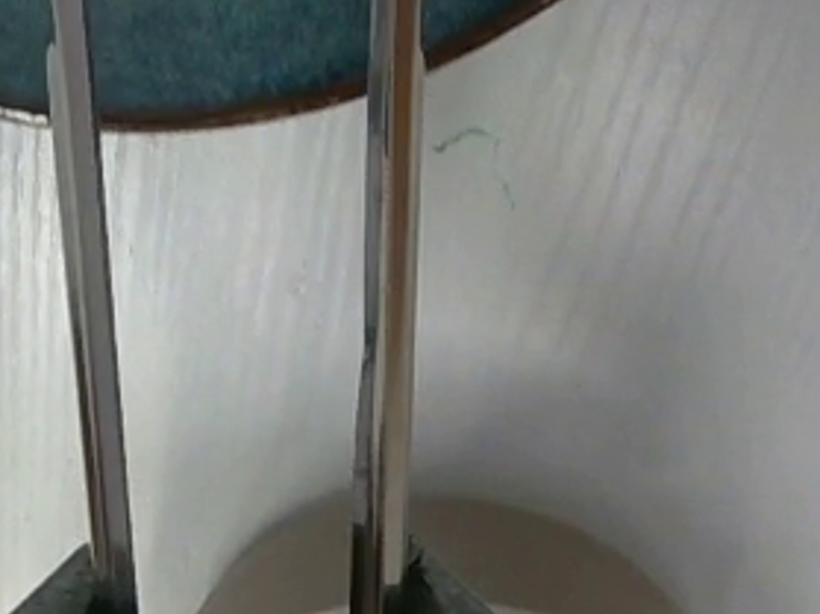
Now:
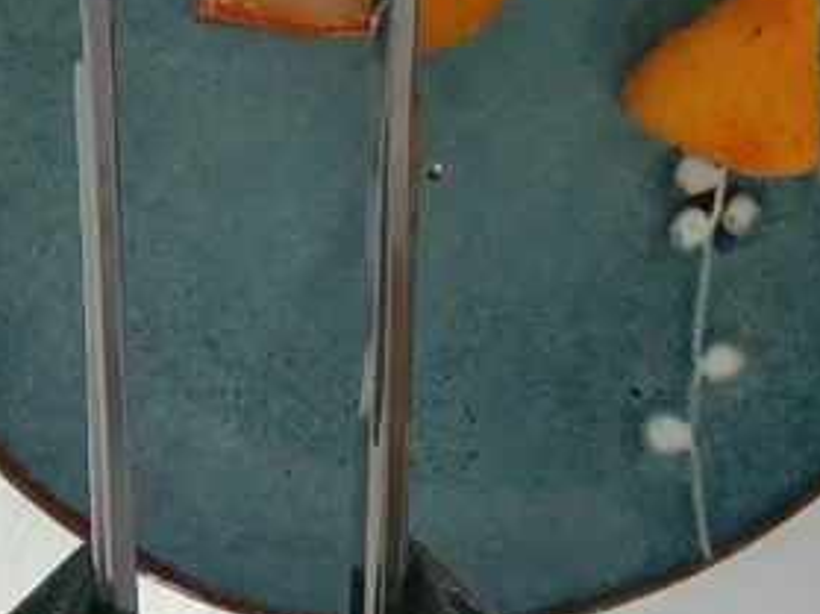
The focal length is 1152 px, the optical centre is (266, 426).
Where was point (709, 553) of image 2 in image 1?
out of view
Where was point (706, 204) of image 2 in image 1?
out of view
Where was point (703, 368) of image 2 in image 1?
out of view
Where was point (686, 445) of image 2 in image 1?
out of view
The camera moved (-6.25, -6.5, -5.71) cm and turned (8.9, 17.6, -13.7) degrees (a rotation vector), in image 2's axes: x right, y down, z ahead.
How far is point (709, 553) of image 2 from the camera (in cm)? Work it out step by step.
Match in image 1: out of view, so can't triangulate
Depth ≈ 22.1 cm
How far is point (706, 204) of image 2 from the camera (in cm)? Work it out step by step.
Match in image 1: out of view, so can't triangulate
Depth ≈ 21.5 cm
